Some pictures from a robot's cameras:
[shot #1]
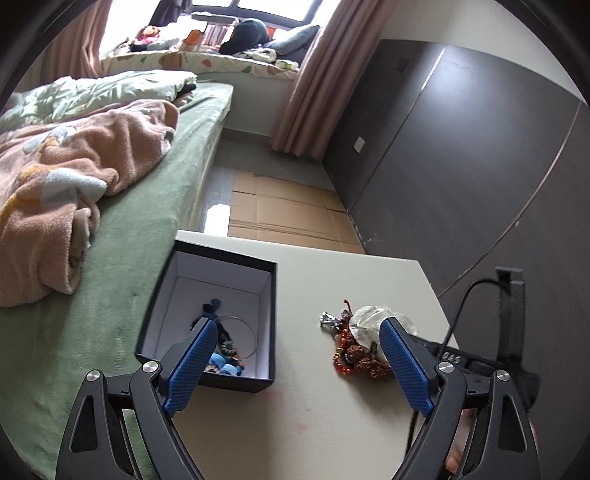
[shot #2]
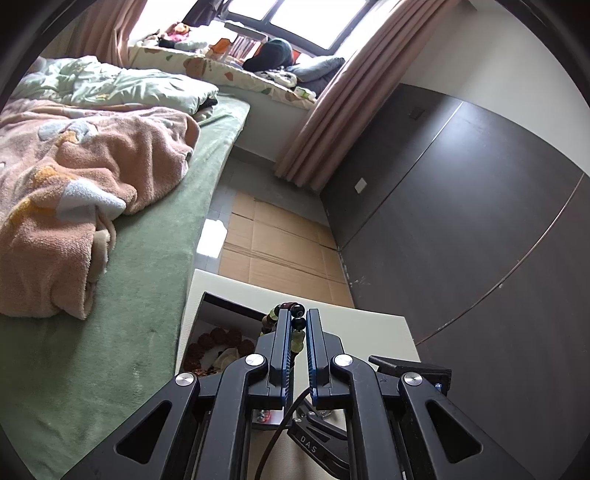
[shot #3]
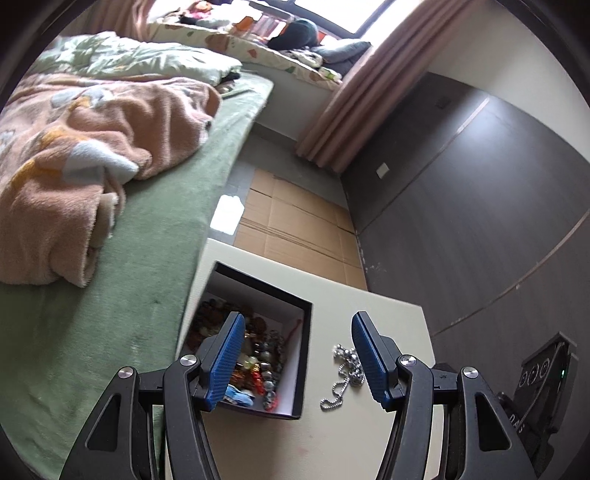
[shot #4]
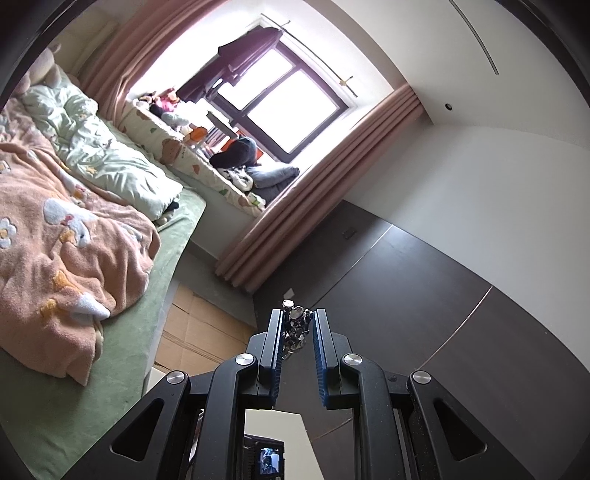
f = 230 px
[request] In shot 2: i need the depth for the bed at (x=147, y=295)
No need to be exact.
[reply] 226 millimeters
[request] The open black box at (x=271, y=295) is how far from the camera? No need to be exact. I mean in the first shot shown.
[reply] 200 millimeters
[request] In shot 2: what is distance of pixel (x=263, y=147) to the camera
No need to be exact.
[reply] 1568 millimeters
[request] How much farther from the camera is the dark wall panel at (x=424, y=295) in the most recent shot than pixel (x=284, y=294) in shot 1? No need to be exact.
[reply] 611 millimeters
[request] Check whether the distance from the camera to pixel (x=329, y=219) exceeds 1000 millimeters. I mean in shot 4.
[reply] yep
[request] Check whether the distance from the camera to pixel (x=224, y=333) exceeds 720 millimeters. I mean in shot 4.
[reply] yep
